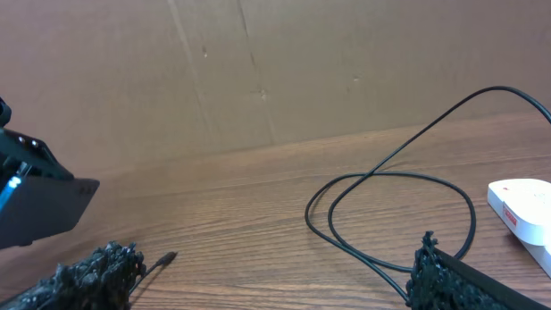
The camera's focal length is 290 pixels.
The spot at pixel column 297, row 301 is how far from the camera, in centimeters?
Approx. 29.1 centimeters.
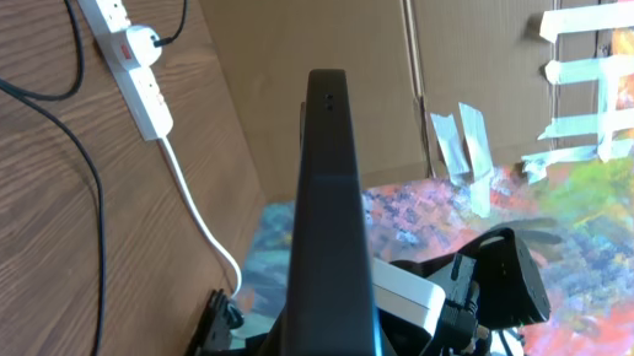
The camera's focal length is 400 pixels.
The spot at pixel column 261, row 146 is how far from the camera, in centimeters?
Approx. 101.3 centimeters.
